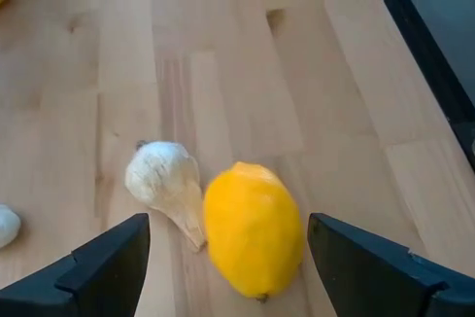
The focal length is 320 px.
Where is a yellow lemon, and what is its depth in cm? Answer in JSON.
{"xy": [253, 224], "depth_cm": 13.8}
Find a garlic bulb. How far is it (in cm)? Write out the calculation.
Pixel: (162, 175)
Opposite edges: (157, 209), (197, 165)
Span in the image = sqrt((197 - 157)^2 + (209 - 165)^2) = 59 px
Physical span: about 3.3 cm
Distance from the camera = focal length * physical span / span in the image = 320 * 3.3 / 59 = 17.9 cm
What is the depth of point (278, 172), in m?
0.197
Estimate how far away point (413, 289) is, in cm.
6.1
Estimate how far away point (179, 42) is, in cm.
25.3
